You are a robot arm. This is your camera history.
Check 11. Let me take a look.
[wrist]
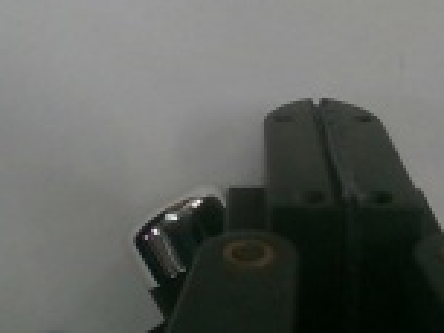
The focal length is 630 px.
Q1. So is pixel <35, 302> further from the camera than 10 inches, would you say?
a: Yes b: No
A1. b

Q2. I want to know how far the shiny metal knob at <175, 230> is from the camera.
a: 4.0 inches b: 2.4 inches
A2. a

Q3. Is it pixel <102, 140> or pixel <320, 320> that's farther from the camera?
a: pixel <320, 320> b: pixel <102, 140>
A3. b

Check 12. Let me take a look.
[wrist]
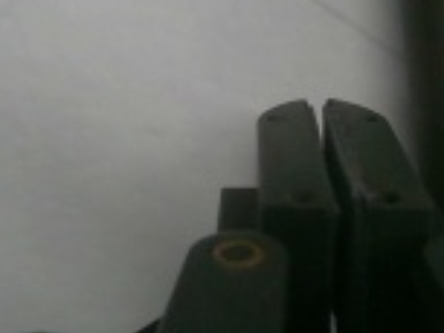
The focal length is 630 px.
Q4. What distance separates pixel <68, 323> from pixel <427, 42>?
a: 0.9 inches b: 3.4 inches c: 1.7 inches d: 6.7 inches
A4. b

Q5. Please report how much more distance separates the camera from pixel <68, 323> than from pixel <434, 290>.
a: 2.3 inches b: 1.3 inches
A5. a

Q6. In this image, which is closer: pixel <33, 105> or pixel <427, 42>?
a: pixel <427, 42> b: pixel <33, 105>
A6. a

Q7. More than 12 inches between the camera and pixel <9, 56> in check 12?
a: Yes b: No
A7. b

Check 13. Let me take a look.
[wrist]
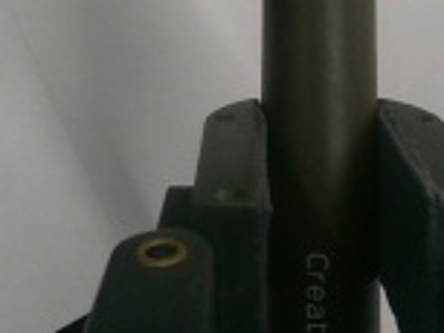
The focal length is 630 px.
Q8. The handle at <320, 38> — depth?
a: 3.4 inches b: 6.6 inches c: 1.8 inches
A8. a

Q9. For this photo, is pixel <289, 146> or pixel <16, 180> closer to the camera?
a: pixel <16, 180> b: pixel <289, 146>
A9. b

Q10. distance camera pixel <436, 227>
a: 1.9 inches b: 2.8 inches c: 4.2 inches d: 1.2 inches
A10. b

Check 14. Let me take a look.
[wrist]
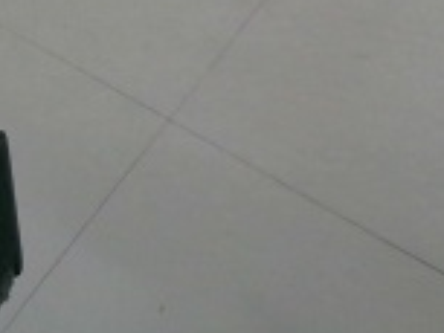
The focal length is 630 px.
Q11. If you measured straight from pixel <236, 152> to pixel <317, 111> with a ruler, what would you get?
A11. 1.2 inches.

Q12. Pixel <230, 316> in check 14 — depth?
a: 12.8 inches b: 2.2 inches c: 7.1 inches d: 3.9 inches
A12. c

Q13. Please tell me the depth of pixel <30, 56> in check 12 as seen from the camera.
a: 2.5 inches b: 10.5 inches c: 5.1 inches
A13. c

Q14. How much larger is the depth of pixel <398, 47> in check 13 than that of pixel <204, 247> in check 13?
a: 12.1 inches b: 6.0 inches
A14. b

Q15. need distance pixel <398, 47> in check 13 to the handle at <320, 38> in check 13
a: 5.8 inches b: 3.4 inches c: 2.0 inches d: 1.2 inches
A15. a

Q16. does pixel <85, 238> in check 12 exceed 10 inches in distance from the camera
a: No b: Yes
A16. a

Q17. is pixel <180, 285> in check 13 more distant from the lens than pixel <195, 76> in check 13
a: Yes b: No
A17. b

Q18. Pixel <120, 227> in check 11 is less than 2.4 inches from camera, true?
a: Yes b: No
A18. b

